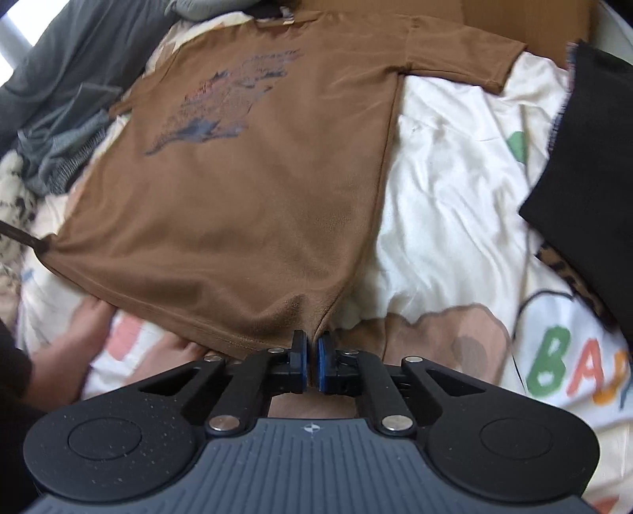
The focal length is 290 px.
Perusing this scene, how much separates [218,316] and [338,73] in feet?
1.098

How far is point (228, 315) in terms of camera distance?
0.215 m

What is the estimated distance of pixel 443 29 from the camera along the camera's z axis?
322mm

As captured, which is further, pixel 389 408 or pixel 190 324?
pixel 190 324

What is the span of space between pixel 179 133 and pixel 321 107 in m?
0.225

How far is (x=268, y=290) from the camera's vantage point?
0.216 meters

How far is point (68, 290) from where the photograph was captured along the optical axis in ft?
1.056

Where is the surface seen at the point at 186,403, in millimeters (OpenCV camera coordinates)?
(-30, 32, 60)

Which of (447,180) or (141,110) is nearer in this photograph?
(447,180)

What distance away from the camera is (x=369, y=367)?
8.5cm

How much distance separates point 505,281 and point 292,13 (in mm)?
740

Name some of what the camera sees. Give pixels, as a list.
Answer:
- black garment [594,166]

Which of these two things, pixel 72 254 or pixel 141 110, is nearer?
pixel 72 254

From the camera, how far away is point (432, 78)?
0.291m

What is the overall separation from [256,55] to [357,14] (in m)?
0.230

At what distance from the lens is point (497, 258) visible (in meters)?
0.176

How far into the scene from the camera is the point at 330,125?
0.285 metres

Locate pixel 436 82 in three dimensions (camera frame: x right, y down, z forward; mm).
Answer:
(150, -225, 285)
